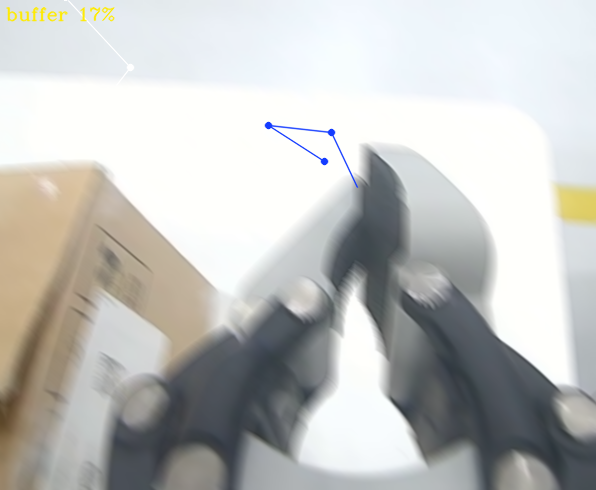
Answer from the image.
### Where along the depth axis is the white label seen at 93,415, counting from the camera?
215 mm

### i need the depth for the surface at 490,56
1220 mm

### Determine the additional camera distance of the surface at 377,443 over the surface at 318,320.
208 mm

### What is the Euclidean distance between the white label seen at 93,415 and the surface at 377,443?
169 mm

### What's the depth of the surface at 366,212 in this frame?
117 mm

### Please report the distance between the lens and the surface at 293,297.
89 mm

